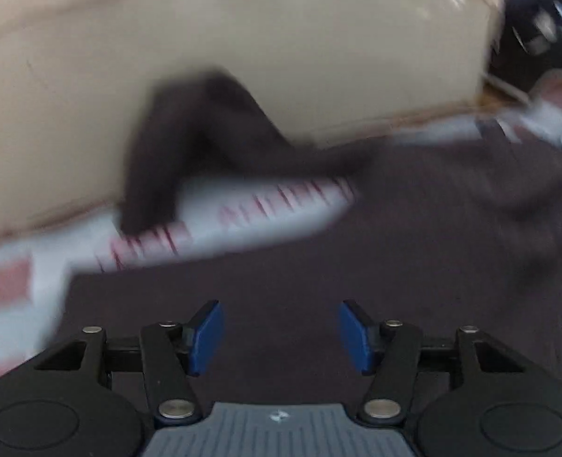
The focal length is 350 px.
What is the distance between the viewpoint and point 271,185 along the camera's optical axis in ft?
1.343

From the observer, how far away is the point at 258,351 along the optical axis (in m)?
0.251

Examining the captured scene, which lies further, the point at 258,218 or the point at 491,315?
the point at 258,218

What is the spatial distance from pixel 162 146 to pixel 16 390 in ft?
1.030

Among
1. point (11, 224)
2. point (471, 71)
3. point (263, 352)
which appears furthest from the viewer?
point (471, 71)

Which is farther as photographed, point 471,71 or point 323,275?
point 471,71

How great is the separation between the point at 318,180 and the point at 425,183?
0.126 m

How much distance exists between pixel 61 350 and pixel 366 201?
344 mm

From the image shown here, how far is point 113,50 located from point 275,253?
0.861ft

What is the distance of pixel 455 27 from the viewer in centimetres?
45.4

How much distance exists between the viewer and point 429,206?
14.08 inches

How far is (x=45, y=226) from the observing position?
0.364 m

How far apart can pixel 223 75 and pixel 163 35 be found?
82 millimetres

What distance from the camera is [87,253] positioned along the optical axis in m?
0.339

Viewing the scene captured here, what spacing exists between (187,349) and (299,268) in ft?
0.730

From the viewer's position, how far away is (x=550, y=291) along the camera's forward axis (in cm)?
27.2

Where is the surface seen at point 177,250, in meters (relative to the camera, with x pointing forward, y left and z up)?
(0.345, 0.106, -0.022)

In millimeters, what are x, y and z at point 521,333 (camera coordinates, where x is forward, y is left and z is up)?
(242, -210, -88)

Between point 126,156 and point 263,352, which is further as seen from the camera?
point 126,156

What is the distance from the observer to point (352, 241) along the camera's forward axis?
33.3 centimetres

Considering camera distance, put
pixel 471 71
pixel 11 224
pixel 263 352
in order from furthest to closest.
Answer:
pixel 471 71 → pixel 11 224 → pixel 263 352

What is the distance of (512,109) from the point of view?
67.6cm

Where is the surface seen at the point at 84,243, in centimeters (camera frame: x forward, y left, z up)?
(35.1, 22.3, -1.5)
